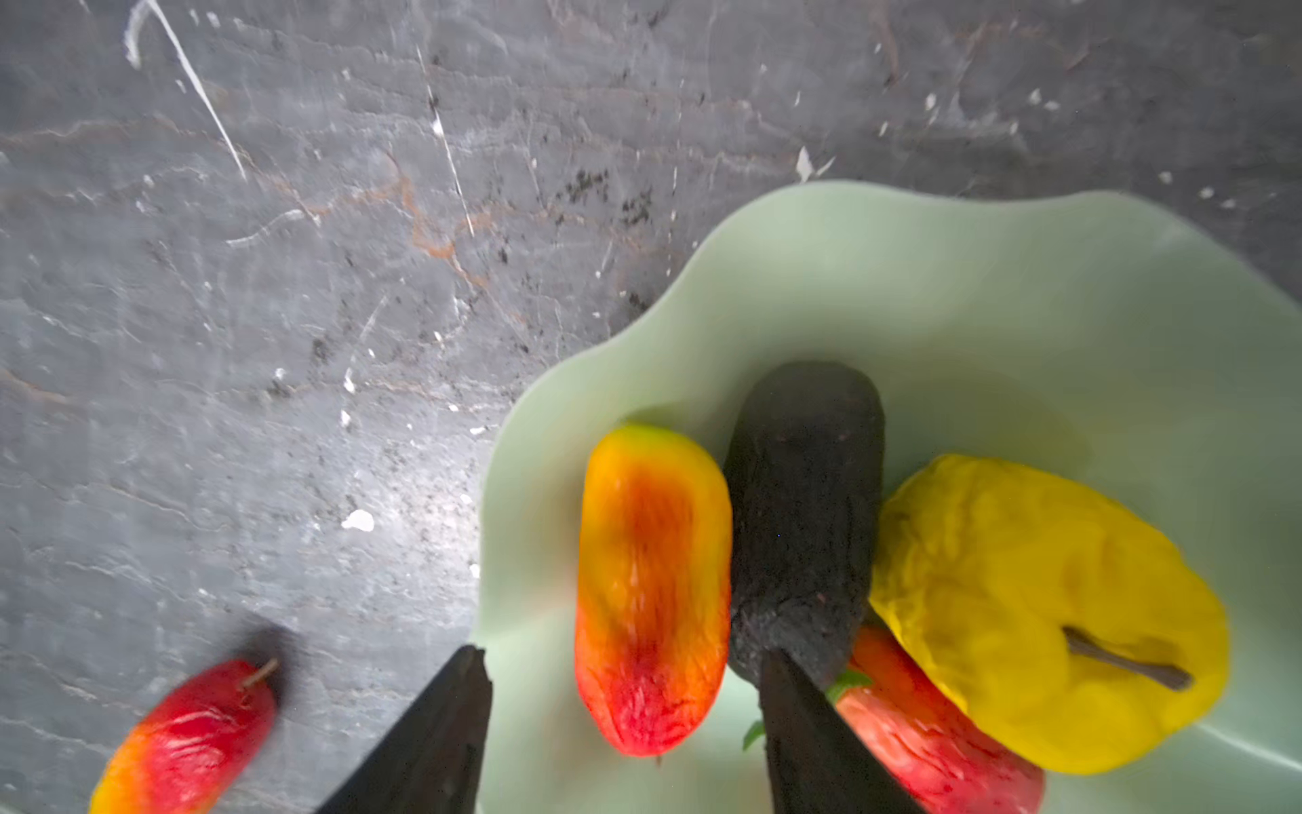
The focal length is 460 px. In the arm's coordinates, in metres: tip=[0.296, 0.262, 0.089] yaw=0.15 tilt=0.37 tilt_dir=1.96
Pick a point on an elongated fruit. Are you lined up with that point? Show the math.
Elongated fruit: pixel (658, 510)
Where the gripper would land: (634, 624)
Error right in the picture ~ 0.005 m
Error up in the picture ~ 0.026 m
Picture right, in the arm's axes = (cos(yaw), sin(yaw)) = (cos(0.15), sin(0.15)) = (0.989, 0.149)
Picture up, in the arm's axes = (-sin(yaw), cos(yaw)) = (-0.149, 0.989)
Move = error right * picture right + error up * picture up = 0.005 * (0.989, 0.149) + 0.026 * (-0.149, 0.989) = (0.001, 0.026) m
New position = tip + move = (0.296, 0.262) + (0.001, 0.026) = (0.297, 0.288) m
Length of the move = sqrt(0.001**2 + 0.026**2) = 0.026 m
Lined up (within 0.02 m)? 0.026 >= 0.02, so no
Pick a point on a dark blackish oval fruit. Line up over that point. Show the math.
Dark blackish oval fruit: pixel (802, 470)
Where the gripper would land: (634, 624)
Error right in the picture ~ 0.043 m
Error up in the picture ~ 0.032 m
Picture right, in the arm's axes = (cos(yaw), sin(yaw)) = (cos(0.15), sin(0.15)) = (0.989, 0.149)
Picture up, in the arm's axes = (-sin(yaw), cos(yaw)) = (-0.149, 0.989)
Move = error right * picture right + error up * picture up = 0.043 * (0.989, 0.149) + 0.032 * (-0.149, 0.989) = (0.038, 0.038) m
New position = tip + move = (0.296, 0.262) + (0.038, 0.038) = (0.334, 0.300) m
Length of the move = sqrt(0.038**2 + 0.038**2) = 0.054 m
Already lined up (within 0.02 m)? 0.054 >= 0.02, so no
